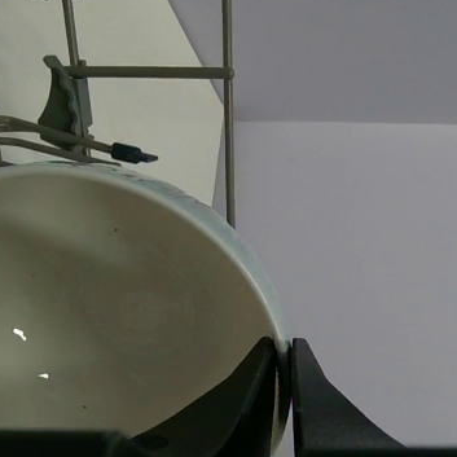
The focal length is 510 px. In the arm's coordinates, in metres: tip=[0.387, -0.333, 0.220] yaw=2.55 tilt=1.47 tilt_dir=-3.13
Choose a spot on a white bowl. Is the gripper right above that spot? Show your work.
White bowl: pixel (67, 295)
Going straight down, the gripper lands at: (52, 331)
Offset right in the picture ≈ 0.004 m
Offset up in the picture ≈ 0.011 m
Picture right, in the arm's axes = (cos(yaw), sin(yaw)) = (cos(2.55), sin(2.55)) = (-0.830, 0.558)
Picture up, in the arm's axes = (-sin(yaw), cos(yaw)) = (-0.558, -0.830)
Move = offset right × picture right + offset up × picture up = 0.004 × (-0.830, 0.558) + 0.011 × (-0.558, -0.830) = (-0.009, -0.007) m
New position = tip + move = (0.387, -0.333) + (-0.009, -0.007) = (0.378, -0.340) m
Length of the move = √((-0.009)² + (-0.007)²) = 0.011 m
Lined up (within 0.02 m)? 0.011 < 0.02, so yes
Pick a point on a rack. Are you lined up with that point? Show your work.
Rack: pixel (62, 126)
Going straight down, the gripper lands at: (52, 331)
Offset right in the picture ≈ 0.114 m
Offset up in the picture ≈ 0.065 m
Picture right, in the arm's axes = (cos(yaw), sin(yaw)) = (cos(2.55), sin(2.55)) = (-0.830, 0.558)
Picture up, in the arm's axes = (-sin(yaw), cos(yaw)) = (-0.558, -0.830)
Move = offset right × picture right + offset up × picture up = 0.114 × (-0.830, 0.558) + 0.065 × (-0.558, -0.830) = (-0.131, 0.010) m
New position = tip + move = (0.387, -0.333) + (-0.131, 0.010) = (0.256, -0.323) m
Length of the move = √((-0.131)² + 0.010²) = 0.131 m
Lined up (within 0.02 m)? 0.131 ≥ 0.02, so no
